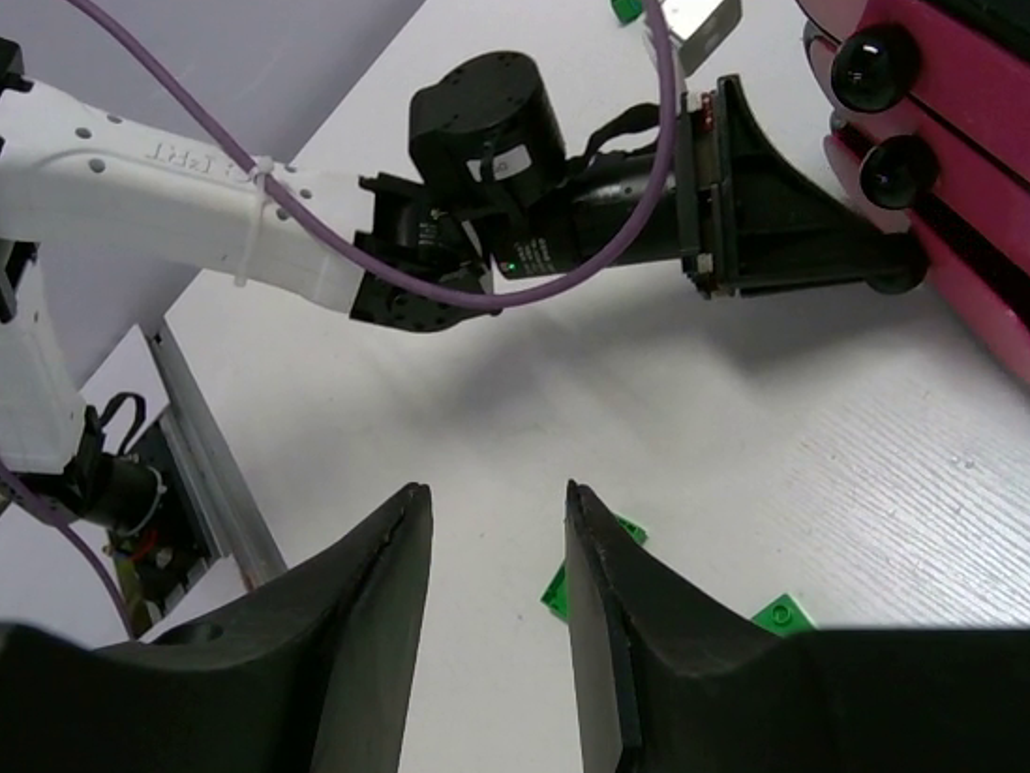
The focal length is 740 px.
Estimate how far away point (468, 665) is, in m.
0.436
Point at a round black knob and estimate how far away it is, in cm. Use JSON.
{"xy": [877, 64], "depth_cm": 26.3}
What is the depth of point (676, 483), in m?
0.414
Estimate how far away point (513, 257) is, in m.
0.406
